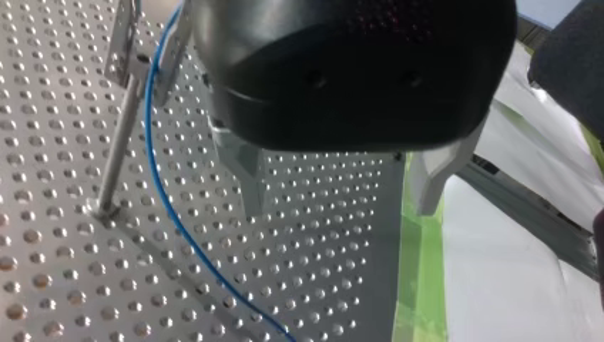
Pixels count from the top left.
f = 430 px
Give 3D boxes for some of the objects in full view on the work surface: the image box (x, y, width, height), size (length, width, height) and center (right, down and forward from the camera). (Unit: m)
- metal post: [87, 74, 57, 144]; [0.015, 0.008, 0.108]; [-0.105, -0.006, 0.245] m

